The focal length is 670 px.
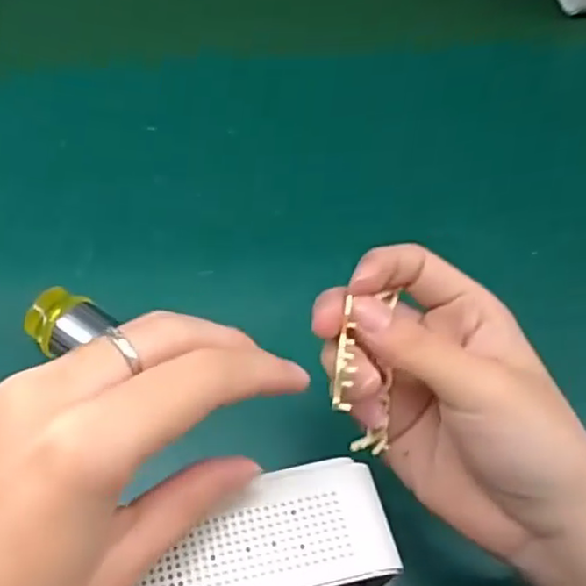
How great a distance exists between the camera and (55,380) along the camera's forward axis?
0.550ft

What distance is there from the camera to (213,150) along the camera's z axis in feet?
1.439

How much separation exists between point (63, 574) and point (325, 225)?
0.976ft

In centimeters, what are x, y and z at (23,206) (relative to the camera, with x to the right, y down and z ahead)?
(-17.0, -5.4, 40.7)

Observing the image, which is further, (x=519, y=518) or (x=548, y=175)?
(x=548, y=175)

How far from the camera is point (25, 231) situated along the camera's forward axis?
39.9 cm

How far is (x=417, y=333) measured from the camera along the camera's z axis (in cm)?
23.7

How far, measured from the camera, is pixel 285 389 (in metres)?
0.192

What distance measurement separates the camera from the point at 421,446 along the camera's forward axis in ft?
0.848

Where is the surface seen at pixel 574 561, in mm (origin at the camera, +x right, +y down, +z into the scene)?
(95, 92, 235)

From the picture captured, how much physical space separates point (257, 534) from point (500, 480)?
0.084 meters

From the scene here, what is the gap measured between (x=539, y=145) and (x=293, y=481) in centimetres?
32.6

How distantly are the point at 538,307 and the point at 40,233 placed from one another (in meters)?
0.297

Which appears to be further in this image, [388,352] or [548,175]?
[548,175]

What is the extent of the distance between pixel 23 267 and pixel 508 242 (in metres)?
0.289

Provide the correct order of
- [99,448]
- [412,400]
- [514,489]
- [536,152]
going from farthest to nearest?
[536,152] → [412,400] → [514,489] → [99,448]

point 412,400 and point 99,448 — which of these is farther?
point 412,400

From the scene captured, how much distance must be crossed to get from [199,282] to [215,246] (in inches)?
1.13

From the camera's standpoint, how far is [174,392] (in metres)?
0.165

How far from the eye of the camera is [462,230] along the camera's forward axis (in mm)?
419

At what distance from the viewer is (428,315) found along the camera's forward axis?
26.4cm

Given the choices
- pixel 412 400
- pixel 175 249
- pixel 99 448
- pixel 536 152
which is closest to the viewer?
pixel 99 448

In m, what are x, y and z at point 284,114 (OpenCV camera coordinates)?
(-0.008, -0.125, 0.478)
